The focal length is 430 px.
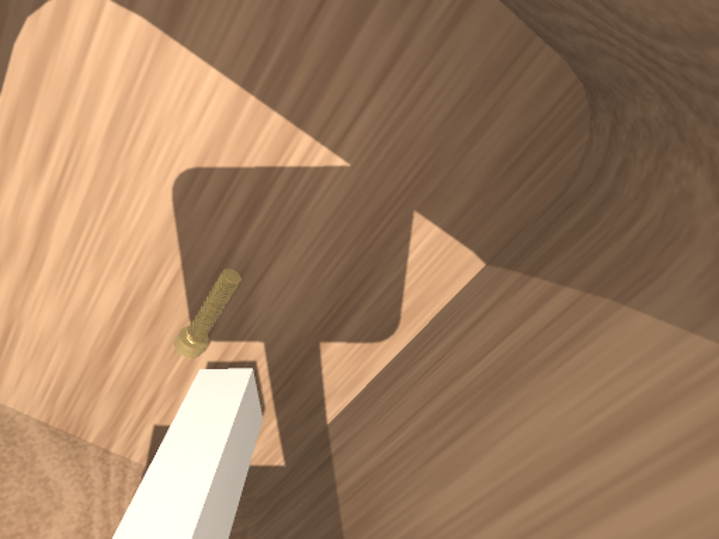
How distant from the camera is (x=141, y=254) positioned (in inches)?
4.20

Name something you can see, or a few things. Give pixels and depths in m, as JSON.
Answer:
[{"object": "bin", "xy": [379, 257], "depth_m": 0.104}, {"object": "bolt", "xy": [207, 316], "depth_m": 0.108}]

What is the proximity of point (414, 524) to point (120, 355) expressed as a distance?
0.09 meters

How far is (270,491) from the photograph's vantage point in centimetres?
14.3

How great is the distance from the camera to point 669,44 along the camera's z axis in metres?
0.04

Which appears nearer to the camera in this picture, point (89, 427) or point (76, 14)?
point (76, 14)

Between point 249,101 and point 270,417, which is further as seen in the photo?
point 270,417

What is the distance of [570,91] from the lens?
0.09 meters

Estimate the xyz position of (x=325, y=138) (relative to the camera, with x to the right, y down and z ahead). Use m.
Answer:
(-0.007, -0.028, 0.091)

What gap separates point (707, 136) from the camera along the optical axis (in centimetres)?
5.4

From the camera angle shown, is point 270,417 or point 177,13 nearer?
point 177,13

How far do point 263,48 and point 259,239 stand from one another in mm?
41

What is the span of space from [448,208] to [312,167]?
3.2 centimetres

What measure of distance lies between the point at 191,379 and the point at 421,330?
0.225ft

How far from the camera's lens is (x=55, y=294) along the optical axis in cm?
11.4

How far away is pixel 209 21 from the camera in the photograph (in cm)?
8.2

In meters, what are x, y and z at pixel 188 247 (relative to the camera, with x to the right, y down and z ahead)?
(-0.041, -0.005, 0.105)

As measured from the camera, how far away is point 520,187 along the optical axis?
9.5 centimetres
